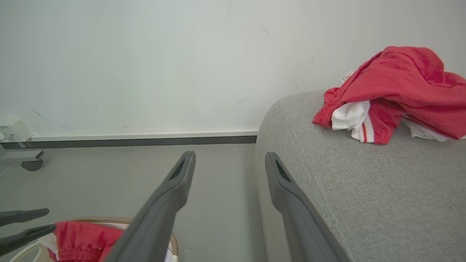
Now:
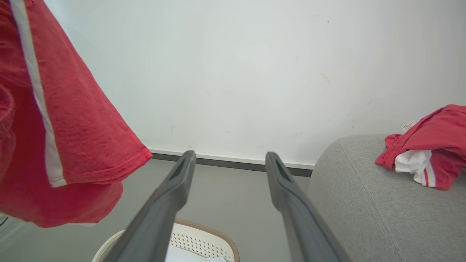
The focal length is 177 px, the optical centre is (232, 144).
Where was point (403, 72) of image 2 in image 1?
[343, 22]
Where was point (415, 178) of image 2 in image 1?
[353, 134]
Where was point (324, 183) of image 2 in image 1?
[265, 151]
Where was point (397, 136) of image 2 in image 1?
[335, 89]
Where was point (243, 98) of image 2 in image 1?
[174, 60]
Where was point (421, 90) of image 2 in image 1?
[361, 41]
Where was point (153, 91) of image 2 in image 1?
[57, 61]
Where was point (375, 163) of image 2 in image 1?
[313, 122]
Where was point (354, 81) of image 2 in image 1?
[294, 34]
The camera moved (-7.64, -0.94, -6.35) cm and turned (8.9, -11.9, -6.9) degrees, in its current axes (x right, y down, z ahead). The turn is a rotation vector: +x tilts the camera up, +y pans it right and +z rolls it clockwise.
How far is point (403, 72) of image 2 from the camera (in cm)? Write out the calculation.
Same point in image 1: (343, 22)
Lens distortion: too large to triangulate
Estimated depth ≈ 52.3 cm
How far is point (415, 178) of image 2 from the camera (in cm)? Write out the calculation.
Same point in image 1: (353, 134)
Lens distortion: too large to triangulate
Estimated depth ≈ 26.2 cm
